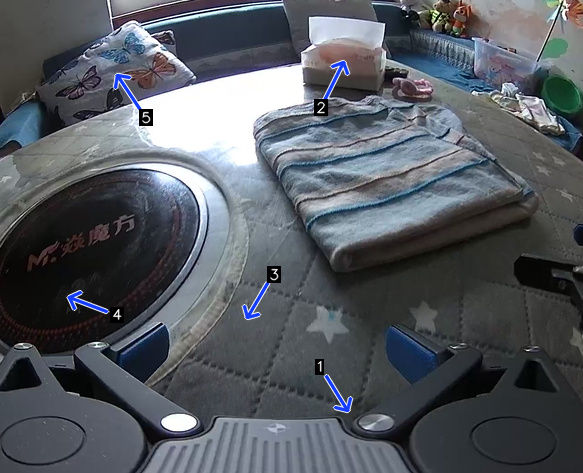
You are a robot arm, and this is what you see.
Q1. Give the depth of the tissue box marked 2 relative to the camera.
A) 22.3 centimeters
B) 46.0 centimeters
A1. B

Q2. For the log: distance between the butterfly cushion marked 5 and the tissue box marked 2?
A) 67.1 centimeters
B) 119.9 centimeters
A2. B

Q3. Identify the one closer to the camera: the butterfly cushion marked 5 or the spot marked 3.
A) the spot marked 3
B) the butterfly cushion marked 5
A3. A

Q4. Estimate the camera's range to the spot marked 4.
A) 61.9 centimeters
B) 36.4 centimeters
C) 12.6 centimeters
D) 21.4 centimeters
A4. D

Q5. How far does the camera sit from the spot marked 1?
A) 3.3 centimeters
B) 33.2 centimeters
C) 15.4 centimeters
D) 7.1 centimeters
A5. C

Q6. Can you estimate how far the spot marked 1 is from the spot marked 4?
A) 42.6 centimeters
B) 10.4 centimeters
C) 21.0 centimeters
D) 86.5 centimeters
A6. C

